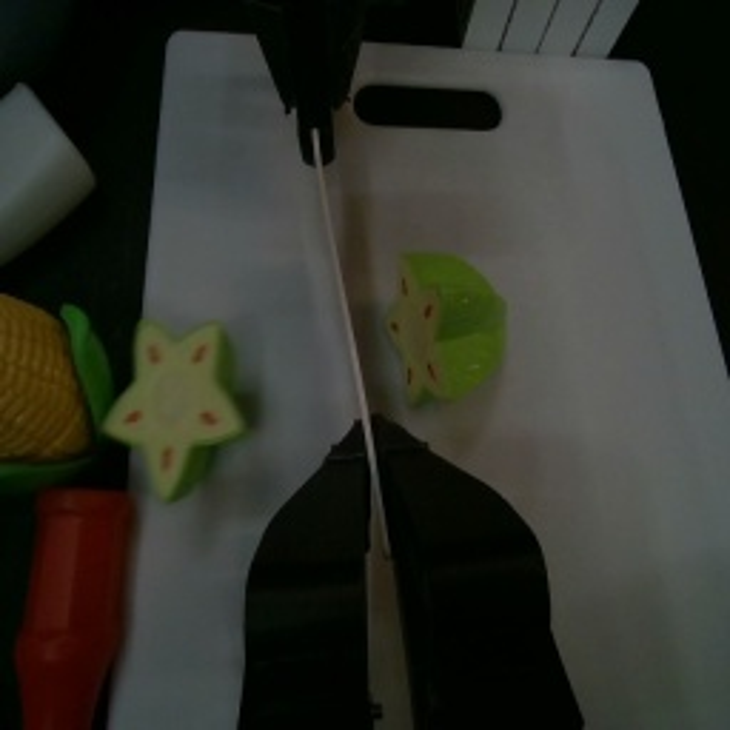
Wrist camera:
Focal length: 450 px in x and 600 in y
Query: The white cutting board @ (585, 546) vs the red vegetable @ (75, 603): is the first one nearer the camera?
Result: no
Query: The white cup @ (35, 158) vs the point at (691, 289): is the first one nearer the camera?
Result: yes
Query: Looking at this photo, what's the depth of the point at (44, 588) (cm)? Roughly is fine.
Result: 14cm, roughly.
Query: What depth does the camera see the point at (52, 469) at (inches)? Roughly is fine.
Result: About 6in from the camera.
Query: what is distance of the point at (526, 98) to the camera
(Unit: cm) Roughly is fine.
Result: 25cm, roughly.
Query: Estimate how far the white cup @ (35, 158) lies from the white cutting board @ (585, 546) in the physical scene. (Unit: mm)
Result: Straight line: 263mm.
